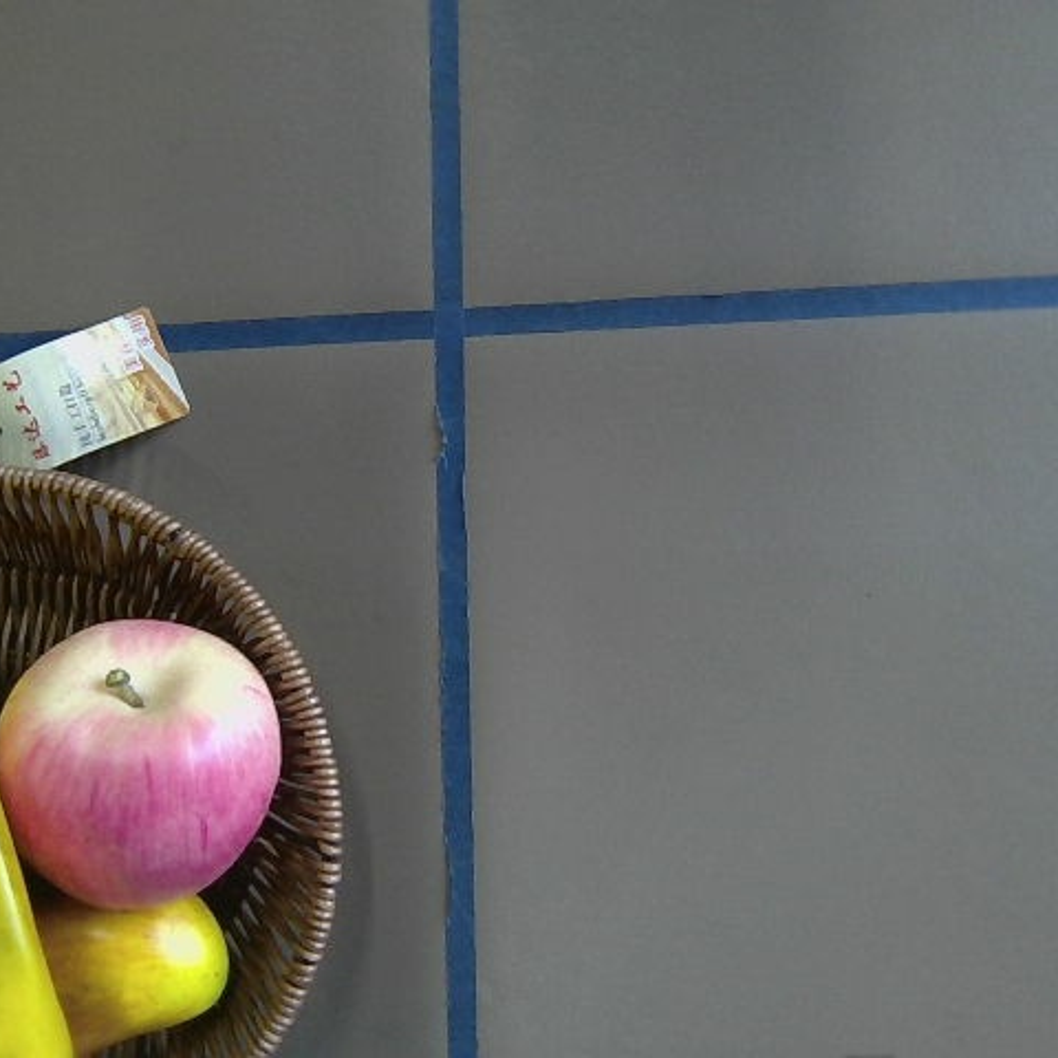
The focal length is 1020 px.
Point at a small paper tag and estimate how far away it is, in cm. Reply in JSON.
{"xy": [76, 393], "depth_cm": 36.2}
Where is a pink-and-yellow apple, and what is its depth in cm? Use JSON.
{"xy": [137, 761], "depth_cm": 27.6}
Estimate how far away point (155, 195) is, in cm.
36.8
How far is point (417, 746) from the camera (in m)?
0.353
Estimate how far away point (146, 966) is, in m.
0.309
